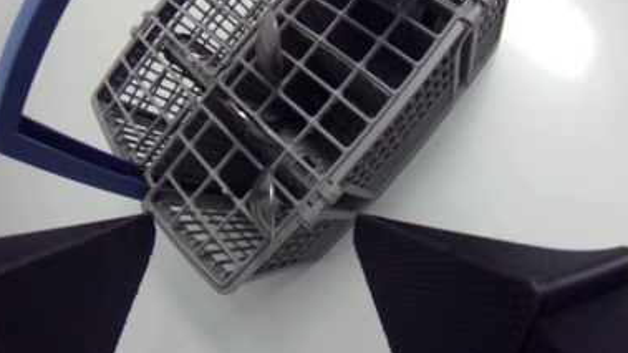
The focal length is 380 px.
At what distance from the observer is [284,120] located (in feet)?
0.516

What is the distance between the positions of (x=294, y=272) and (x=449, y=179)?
0.415 ft

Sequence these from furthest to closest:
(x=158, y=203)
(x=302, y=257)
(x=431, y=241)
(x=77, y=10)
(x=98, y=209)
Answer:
(x=77, y=10), (x=98, y=209), (x=302, y=257), (x=158, y=203), (x=431, y=241)

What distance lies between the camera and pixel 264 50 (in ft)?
0.445

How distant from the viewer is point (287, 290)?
268mm

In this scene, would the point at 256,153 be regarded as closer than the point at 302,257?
Yes

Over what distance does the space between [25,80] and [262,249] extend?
10.7cm

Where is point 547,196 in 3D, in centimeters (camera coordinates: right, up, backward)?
(15.7, -1.8, -21.7)

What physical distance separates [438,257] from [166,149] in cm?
13.8

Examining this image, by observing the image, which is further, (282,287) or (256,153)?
(282,287)

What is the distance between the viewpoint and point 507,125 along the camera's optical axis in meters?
0.231

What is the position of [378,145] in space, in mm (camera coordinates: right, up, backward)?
(28, 13, -161)

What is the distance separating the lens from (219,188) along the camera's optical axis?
16.4 cm

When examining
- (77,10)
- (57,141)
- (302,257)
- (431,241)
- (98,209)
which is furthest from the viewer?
(77,10)

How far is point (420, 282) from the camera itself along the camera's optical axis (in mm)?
79

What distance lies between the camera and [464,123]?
0.241m

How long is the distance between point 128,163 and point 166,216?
0.032m

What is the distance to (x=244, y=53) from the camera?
16.0 centimetres

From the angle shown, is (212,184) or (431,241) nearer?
(431,241)

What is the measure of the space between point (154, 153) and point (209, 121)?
3.5 cm

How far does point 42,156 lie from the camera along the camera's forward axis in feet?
0.360

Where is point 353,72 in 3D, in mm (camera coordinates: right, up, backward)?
(16, 40, -143)

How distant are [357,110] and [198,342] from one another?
0.809ft
